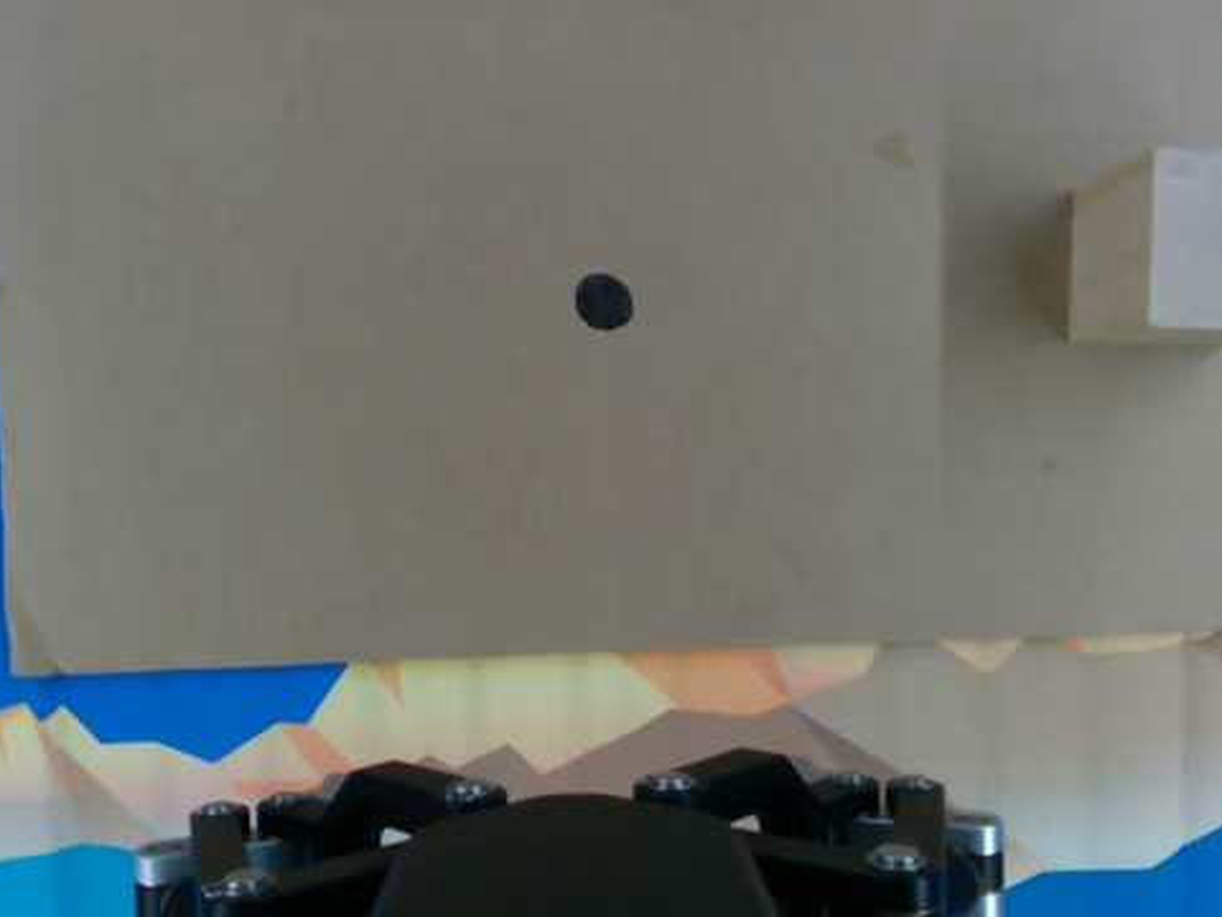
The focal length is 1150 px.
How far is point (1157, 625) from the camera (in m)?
0.443
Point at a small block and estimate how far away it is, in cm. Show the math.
Position in the image: (1192, 248)
Opposite edges: (1197, 342), (1201, 151)
Span in pixels = √((1201 - 1197)² + (342 - 151)²) = 191 px
Actual span ≈ 6.2 cm
Depth = focal length · actual span / span in pixels = 1150 · 6.2 / 191 = 37.3 cm
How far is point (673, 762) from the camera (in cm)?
44.5
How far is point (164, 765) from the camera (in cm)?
44.2
